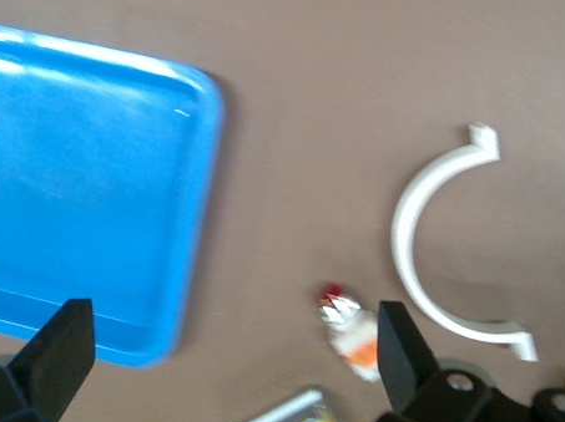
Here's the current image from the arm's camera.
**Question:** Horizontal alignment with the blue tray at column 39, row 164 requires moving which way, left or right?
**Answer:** left

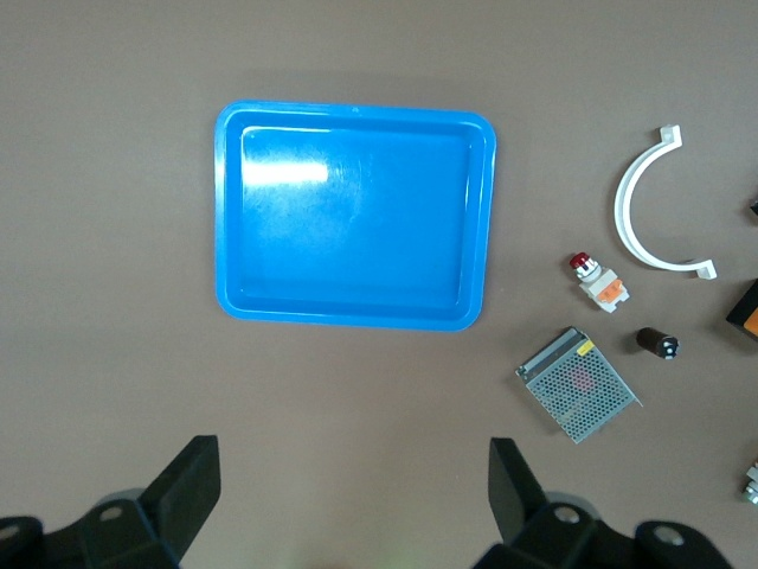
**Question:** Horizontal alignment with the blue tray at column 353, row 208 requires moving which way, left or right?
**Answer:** left

